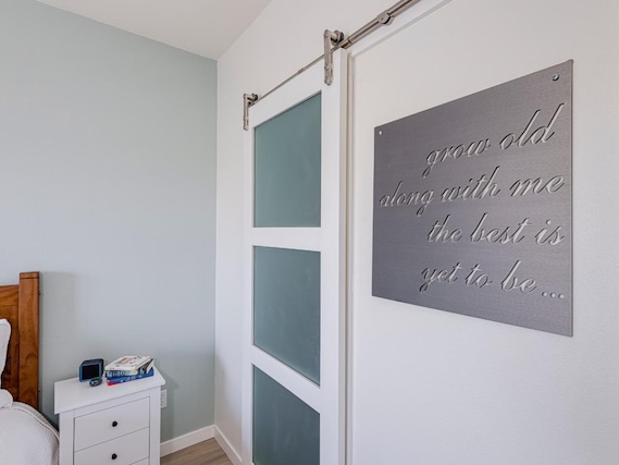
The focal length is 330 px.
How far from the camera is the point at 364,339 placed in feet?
3.89

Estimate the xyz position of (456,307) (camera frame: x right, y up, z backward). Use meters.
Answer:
(0.40, -0.20, -0.87)

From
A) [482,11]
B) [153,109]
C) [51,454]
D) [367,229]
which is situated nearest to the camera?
[482,11]

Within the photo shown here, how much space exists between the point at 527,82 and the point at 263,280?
1385mm

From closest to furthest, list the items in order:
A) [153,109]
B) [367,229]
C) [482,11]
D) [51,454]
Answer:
[482,11] → [367,229] → [51,454] → [153,109]

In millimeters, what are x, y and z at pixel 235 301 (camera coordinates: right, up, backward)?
(-463, -432, -2073)

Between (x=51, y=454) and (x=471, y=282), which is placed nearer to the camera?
(x=471, y=282)

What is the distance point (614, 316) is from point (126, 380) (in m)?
2.08

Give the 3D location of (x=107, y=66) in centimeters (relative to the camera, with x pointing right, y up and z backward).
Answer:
(-119, 98, -197)

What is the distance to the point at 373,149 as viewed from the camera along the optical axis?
1150mm

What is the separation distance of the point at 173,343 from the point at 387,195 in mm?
1806

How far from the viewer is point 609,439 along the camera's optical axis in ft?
2.04

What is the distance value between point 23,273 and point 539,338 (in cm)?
219

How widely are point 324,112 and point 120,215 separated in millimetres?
1449

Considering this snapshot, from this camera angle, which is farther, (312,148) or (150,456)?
(150,456)

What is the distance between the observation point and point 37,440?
4.70 ft

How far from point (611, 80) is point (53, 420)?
2666 millimetres

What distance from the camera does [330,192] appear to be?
1.25 metres

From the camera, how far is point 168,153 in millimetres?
2159

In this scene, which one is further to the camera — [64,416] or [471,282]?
[64,416]

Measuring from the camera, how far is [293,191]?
1512 mm

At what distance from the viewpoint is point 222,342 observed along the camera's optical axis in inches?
88.2

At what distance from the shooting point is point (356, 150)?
1226 millimetres
